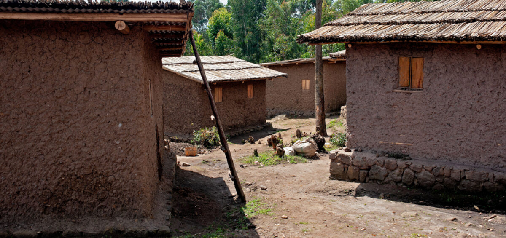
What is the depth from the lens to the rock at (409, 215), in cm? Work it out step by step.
Opposite edges: (400, 215), (418, 214)
Actual size across the line of sight ≈ 27.0 cm
Size in pixels = √((418 - 400)² + (215 - 214)²) = 18 px
Focal length ≈ 410 px
Depth = focal length × actual size / size in pixels = 410 × 27.0 / 18 = 615.0 cm
